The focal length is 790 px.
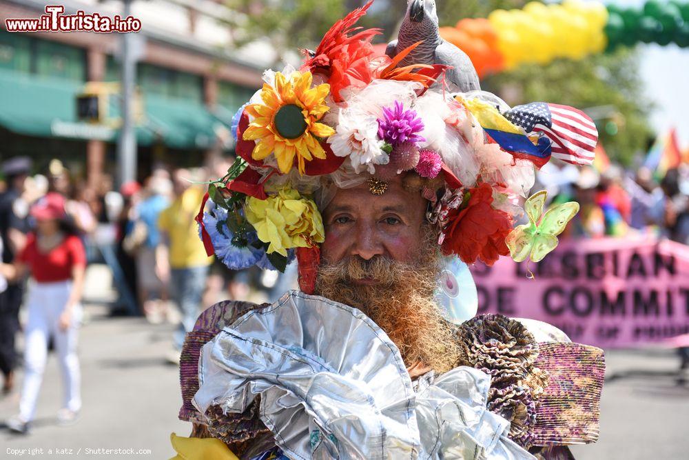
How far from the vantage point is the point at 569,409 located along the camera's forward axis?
6.70 ft

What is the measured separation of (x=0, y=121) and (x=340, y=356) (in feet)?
55.6

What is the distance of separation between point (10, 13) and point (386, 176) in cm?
1653

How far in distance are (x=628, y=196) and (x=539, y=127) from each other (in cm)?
1363

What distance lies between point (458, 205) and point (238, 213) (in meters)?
0.61

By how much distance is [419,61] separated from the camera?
2.08m

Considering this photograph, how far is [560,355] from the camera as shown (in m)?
2.08

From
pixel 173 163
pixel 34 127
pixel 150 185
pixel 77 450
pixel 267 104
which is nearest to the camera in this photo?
pixel 267 104

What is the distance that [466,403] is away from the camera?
189 cm

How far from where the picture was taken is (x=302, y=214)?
6.76 feet

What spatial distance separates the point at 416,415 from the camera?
6.11 ft

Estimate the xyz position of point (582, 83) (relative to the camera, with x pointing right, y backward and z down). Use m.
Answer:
(9.95, -33.19, -6.13)

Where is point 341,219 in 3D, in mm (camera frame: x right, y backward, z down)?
(-8, -2096, -27)

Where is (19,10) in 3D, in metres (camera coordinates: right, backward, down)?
(-6.74, -16.48, -4.56)

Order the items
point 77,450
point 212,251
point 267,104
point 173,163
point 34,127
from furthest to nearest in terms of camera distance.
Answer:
point 173,163, point 34,127, point 77,450, point 212,251, point 267,104

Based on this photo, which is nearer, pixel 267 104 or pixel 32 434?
pixel 267 104

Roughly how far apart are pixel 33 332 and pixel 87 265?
323 inches

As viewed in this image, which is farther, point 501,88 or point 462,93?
point 501,88

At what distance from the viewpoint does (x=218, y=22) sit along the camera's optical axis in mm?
19844

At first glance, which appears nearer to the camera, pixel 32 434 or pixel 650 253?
pixel 32 434

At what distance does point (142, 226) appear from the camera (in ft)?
37.0

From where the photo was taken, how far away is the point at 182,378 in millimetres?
2184

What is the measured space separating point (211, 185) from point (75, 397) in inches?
183
